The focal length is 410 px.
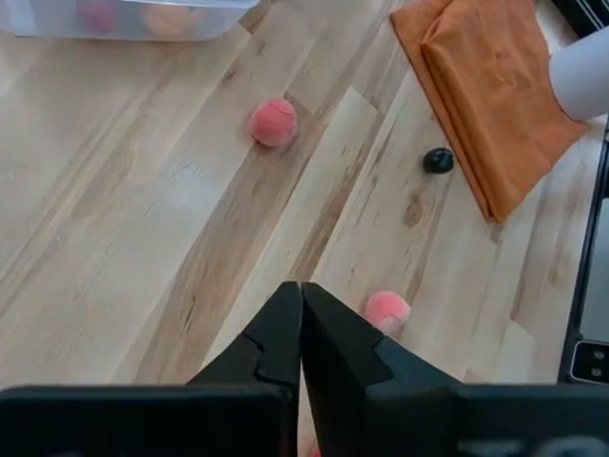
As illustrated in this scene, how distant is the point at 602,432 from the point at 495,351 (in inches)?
16.04

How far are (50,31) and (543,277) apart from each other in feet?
1.633

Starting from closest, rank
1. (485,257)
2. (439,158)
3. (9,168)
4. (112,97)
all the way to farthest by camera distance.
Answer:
(9,168)
(112,97)
(439,158)
(485,257)

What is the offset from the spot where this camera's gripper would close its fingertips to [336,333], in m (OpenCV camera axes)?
(0.005, -0.001, -0.034)

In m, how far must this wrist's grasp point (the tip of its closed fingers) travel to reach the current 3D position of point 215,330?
0.163

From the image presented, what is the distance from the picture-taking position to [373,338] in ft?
0.244

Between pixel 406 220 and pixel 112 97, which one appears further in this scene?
pixel 406 220

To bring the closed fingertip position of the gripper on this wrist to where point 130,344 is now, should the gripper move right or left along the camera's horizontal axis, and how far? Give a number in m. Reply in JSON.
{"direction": "left", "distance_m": 0.100}

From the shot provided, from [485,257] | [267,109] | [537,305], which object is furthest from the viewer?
[537,305]

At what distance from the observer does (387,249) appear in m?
0.347

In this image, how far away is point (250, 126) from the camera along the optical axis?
291mm

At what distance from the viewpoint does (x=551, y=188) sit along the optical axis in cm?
50.1

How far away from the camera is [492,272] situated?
1.371 ft

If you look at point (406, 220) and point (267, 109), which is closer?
point (267, 109)

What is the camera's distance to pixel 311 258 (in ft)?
0.996

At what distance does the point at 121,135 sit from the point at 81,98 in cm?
3.0

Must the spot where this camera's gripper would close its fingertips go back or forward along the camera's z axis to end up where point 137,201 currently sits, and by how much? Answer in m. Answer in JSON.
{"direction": "forward", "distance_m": 0.131}

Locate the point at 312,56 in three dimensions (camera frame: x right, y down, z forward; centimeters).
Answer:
(0.6, -13.8, 33.3)

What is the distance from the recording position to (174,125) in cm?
26.1

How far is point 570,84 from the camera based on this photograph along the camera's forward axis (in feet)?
1.685

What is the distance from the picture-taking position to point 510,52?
48.4 centimetres

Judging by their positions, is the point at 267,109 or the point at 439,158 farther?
the point at 439,158

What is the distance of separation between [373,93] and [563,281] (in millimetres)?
314

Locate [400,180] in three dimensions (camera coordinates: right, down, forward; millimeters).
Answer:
(82, -41, 366)

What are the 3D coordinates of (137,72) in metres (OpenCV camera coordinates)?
(-0.106, -0.099, 0.253)

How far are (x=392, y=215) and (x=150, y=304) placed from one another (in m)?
0.211

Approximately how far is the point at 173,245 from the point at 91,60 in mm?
123
